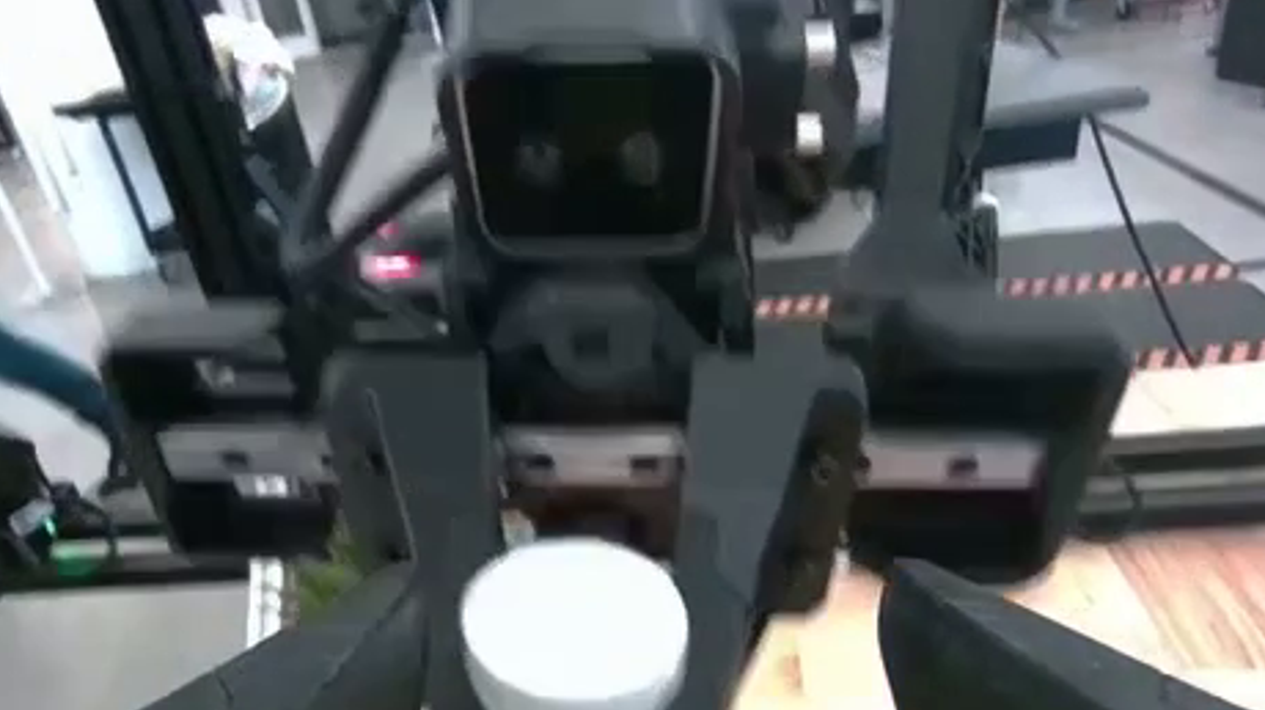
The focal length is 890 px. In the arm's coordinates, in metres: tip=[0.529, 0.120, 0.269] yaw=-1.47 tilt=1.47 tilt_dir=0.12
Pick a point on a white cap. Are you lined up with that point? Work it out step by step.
White cap: pixel (573, 609)
Spot straight below the gripper: (663, 597)
Error right in the picture: about -0.011 m
Error up in the picture: about -0.005 m
Picture right, in the arm's axes = (cos(yaw), sin(yaw)) = (cos(-1.47), sin(-1.47)) = (0.101, -0.995)
Picture up, in the arm's axes = (-sin(yaw), cos(yaw)) = (0.995, 0.101)
Move = error right * picture right + error up * picture up = -0.011 * (0.101, -0.995) + (-0.005) * (0.995, 0.101) = (-0.006, 0.010) m
Target = tip + move = (0.529, 0.120) + (-0.006, 0.010) = (0.523, 0.130) m
Distance to move = sqrt((-0.006)^2 + 0.010^2) = 0.012 m
Lined up (within 0.02 m)? 0.012 < 0.02, so yes
